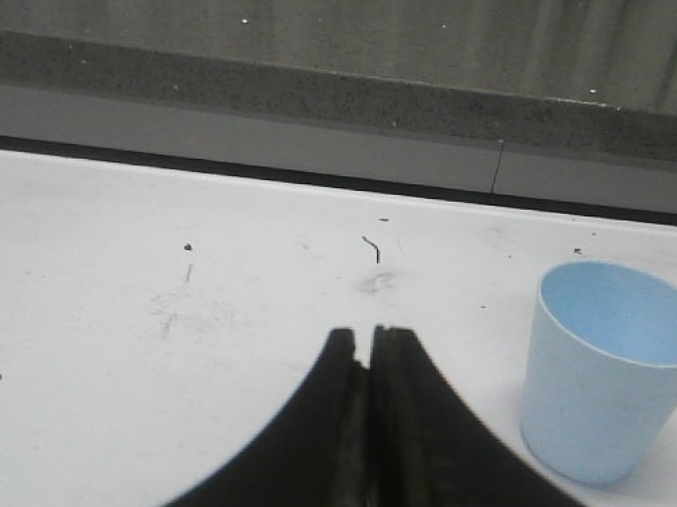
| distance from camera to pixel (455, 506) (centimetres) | 7 |
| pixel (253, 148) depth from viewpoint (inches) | 21 |
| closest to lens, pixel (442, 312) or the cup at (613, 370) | cup at (613, 370) |
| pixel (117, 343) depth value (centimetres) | 36 |
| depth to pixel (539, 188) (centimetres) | 53 |
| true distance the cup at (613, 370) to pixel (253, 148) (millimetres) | 348 |
